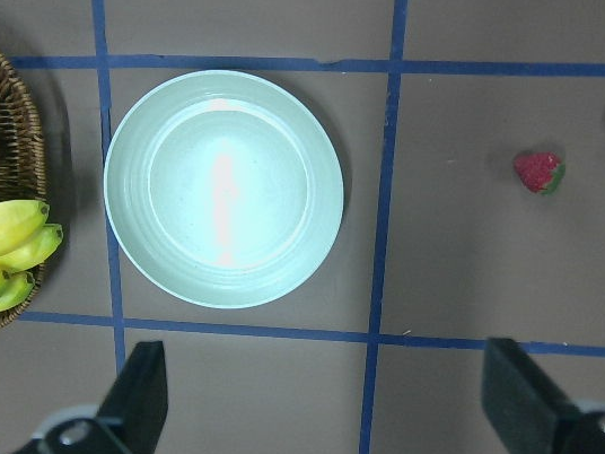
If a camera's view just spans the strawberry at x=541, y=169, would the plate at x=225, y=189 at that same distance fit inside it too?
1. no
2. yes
1
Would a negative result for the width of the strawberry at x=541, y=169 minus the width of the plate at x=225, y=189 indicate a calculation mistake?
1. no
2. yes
1
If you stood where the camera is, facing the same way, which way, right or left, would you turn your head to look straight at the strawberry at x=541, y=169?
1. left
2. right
2
